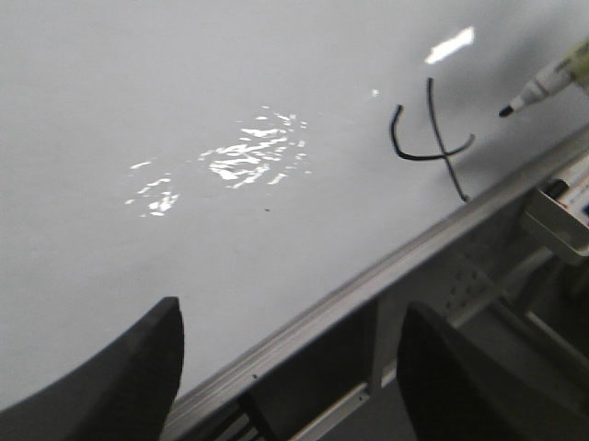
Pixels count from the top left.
Is it true that the part of the whiteboard @ (197, 153) is anywhere but the left half of the image? Answer: no
Suppose the picture is shown in a mirror. Does the whiteboard @ (197, 153) then appear on the right? Answer: yes
